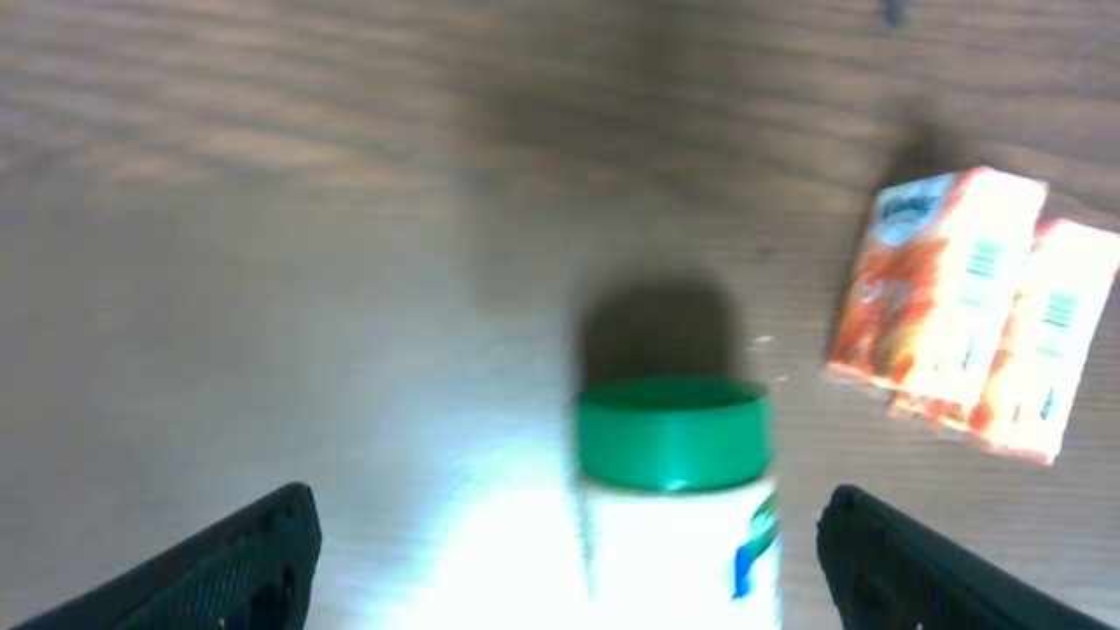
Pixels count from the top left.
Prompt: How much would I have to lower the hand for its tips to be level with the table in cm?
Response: 12.5 cm

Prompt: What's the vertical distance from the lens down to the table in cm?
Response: 21.9 cm

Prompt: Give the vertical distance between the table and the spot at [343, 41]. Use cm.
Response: 0.0 cm

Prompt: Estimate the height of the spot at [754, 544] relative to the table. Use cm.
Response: 6.4 cm

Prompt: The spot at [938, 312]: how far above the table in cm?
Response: 5.2 cm

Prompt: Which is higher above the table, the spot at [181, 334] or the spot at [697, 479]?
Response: the spot at [697, 479]

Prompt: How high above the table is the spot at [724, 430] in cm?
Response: 6.0 cm

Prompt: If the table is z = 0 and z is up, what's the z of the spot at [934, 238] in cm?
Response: 4.4 cm

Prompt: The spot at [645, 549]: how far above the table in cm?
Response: 6.3 cm

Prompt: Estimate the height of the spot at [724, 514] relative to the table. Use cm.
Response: 6.7 cm

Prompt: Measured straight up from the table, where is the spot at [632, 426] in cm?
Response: 5.6 cm

